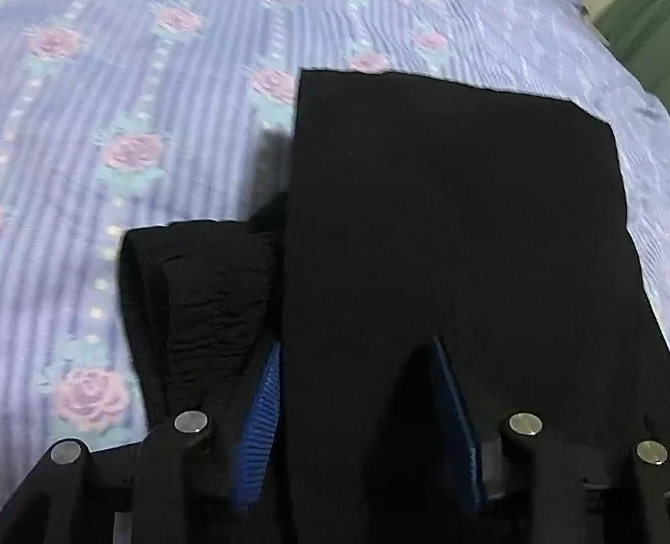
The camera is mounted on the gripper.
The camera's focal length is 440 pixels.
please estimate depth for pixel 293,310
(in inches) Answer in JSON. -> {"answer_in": 4.6}
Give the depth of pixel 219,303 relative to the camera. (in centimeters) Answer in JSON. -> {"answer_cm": 11.1}
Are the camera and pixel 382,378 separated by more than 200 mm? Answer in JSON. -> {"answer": false}
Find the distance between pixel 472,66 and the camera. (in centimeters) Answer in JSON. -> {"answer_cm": 28.3}
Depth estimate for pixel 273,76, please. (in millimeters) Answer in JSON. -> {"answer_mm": 181}
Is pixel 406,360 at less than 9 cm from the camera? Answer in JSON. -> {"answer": false}
